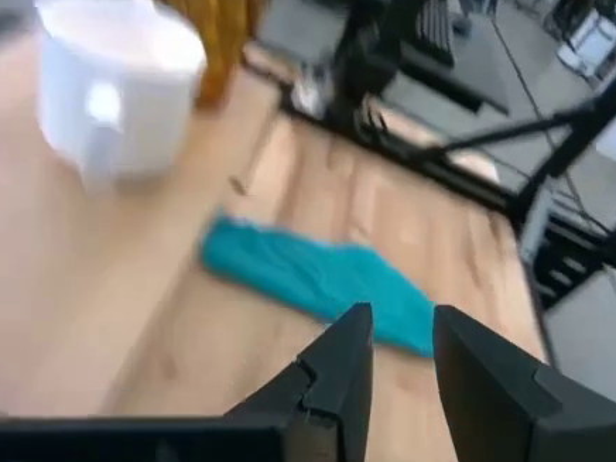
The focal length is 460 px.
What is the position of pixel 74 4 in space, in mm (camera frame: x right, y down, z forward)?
(-136, -133, 288)

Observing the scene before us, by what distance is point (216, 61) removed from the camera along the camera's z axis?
1.348 feet

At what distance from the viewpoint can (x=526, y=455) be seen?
5.4 cm

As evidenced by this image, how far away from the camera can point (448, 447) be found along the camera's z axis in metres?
0.45

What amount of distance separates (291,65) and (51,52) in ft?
2.13

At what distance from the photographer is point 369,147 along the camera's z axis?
0.77 metres

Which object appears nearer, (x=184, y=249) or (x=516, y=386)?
(x=516, y=386)

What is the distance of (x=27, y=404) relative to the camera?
22.2cm

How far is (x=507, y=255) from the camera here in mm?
730

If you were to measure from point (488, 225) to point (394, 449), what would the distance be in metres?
0.47

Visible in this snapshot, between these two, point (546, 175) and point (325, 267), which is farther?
point (546, 175)

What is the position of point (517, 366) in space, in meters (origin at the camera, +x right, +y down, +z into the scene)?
(0.033, 0.022, 0.068)

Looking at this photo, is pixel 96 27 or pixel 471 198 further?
pixel 471 198

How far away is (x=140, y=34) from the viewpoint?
11.70 inches

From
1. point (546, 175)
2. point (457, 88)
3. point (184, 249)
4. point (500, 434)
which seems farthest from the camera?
point (457, 88)

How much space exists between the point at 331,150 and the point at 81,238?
1.637 ft

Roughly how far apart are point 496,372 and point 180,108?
0.895 feet

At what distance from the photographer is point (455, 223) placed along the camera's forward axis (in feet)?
2.40

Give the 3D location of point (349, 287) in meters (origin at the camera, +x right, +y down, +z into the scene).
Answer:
(0.050, 0.067, 0.537)

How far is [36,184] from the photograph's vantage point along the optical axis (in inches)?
12.10

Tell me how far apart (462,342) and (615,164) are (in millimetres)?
5040

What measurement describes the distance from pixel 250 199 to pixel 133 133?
1.002 feet

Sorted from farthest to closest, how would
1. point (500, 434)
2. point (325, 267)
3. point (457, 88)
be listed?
point (457, 88) > point (325, 267) > point (500, 434)
